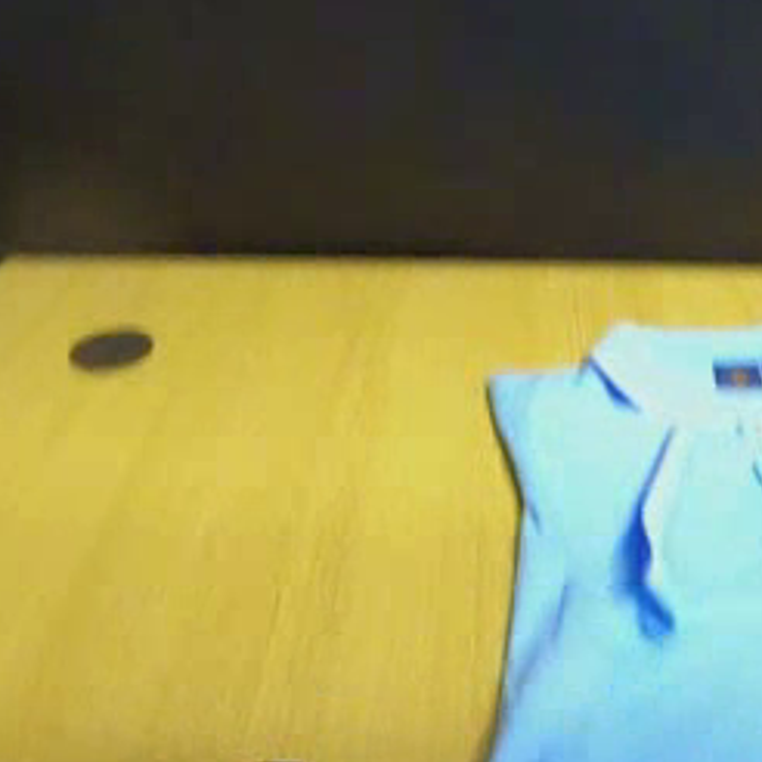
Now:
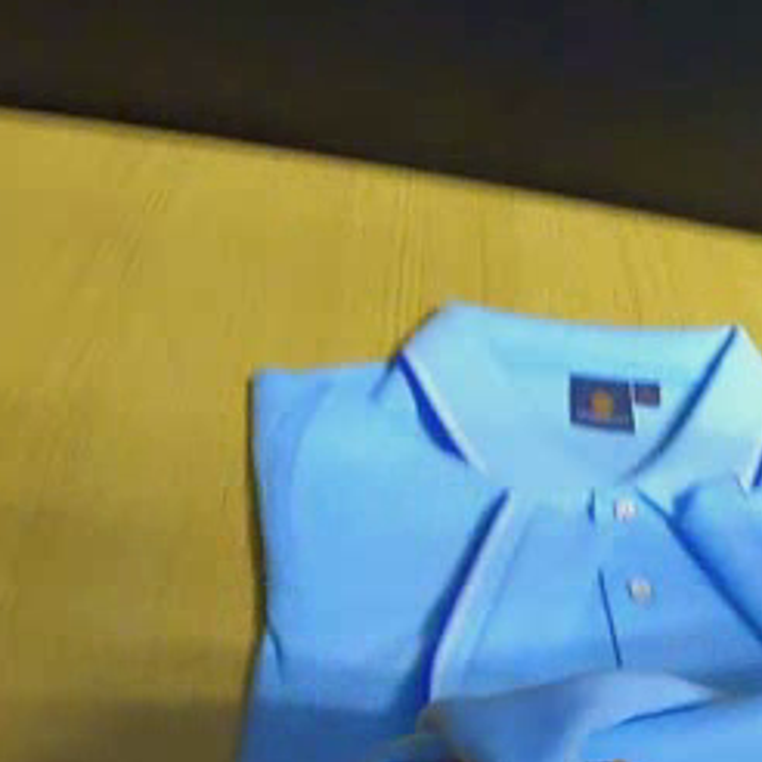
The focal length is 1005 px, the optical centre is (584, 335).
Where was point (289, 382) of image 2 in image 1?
[513, 378]
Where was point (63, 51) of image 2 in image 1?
[305, 193]
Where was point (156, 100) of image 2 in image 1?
[378, 225]
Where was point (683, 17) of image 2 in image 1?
[733, 100]
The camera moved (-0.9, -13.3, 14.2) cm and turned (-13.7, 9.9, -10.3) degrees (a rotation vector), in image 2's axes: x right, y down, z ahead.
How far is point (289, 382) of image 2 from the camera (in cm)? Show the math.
In image 1: (513, 378)
Lens distortion: too large to triangulate
Estimated depth ~ 36.1 cm
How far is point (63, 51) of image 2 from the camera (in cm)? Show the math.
In image 1: (305, 193)
Lens distortion: too large to triangulate
Estimated depth ~ 38.6 cm
